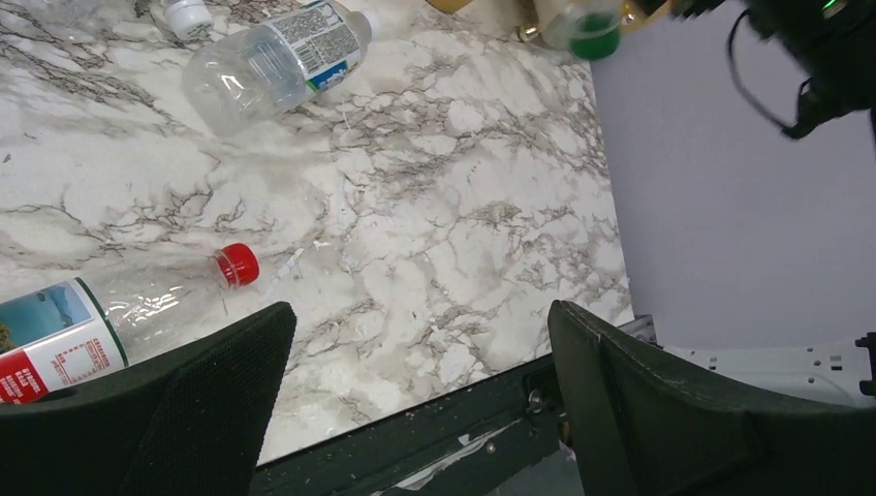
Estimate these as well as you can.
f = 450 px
how wide would u say the red cap is
A: 25mm
B: 43mm
=> A
In three-dimensional space, how far apart are the red cap at (236, 257) and the bottle at (89, 326)?
A: 175mm
B: 98mm
=> B
Of the bottle at (89, 326) and the red cap, which is a longer way from the camera?
A: the bottle
B: the red cap
=> B
